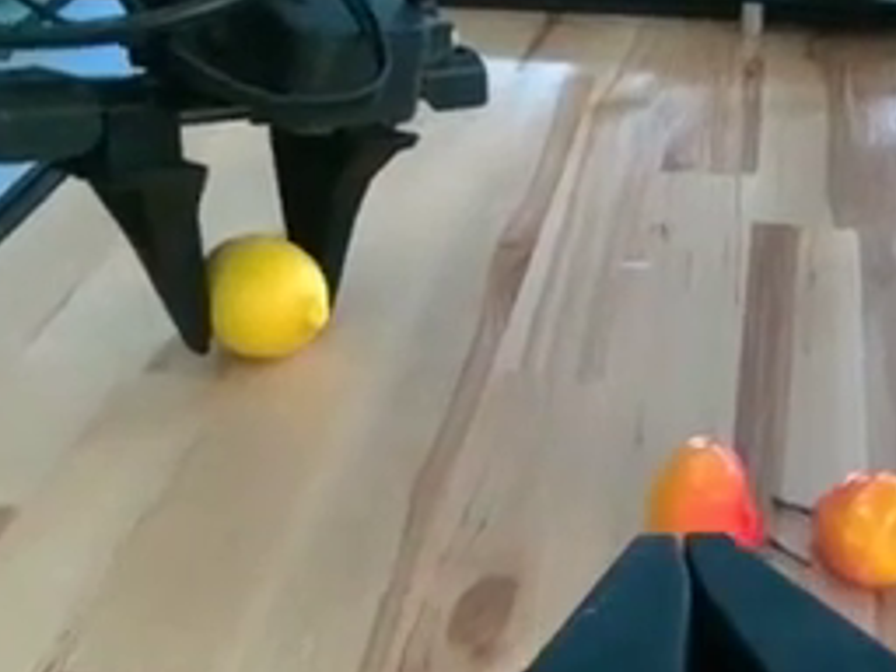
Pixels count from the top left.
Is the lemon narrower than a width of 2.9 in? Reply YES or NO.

YES

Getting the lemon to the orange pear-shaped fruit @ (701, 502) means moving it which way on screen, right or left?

right

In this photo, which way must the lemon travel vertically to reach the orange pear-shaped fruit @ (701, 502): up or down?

down

